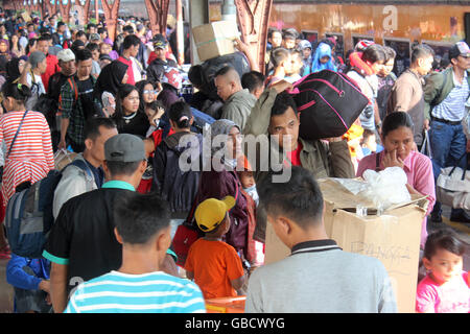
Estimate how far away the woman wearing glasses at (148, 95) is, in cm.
739.1
